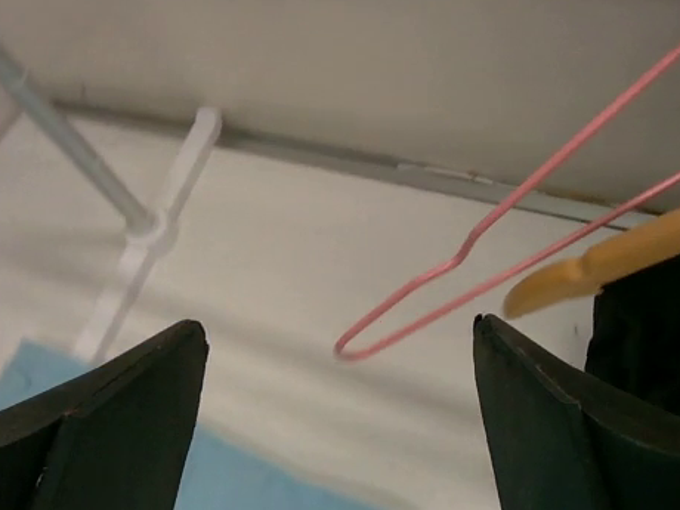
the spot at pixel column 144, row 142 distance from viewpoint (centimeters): 80
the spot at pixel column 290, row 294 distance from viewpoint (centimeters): 62
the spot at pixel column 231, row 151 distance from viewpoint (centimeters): 75
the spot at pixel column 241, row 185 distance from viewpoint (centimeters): 72
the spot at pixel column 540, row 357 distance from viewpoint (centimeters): 11
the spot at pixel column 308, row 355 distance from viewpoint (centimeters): 58
